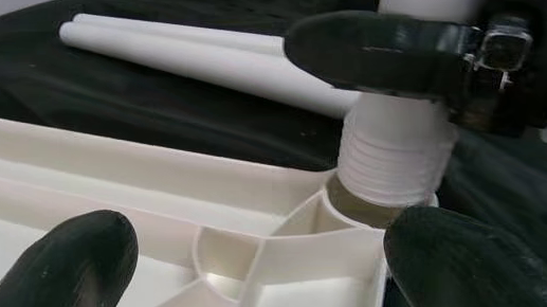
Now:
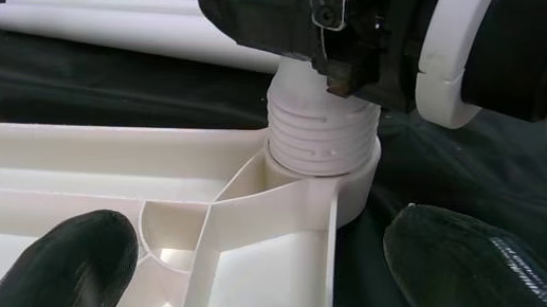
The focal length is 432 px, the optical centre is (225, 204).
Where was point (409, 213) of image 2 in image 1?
on the gripper
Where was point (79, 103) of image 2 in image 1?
[133, 119]
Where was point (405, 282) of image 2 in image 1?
on the gripper
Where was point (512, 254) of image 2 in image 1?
on the gripper
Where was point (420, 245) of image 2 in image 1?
on the gripper
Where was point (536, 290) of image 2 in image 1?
on the gripper
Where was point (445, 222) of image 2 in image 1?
on the gripper
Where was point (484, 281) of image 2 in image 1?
on the gripper
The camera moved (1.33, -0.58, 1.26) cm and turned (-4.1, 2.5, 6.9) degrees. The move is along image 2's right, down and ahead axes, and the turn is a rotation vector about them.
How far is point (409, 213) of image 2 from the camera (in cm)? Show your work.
Same point in image 1: it moves with the camera, so can't triangulate
Estimated depth ≈ 9.4 cm
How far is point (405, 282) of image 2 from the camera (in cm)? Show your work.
Same point in image 1: it moves with the camera, so can't triangulate
Estimated depth ≈ 9.3 cm
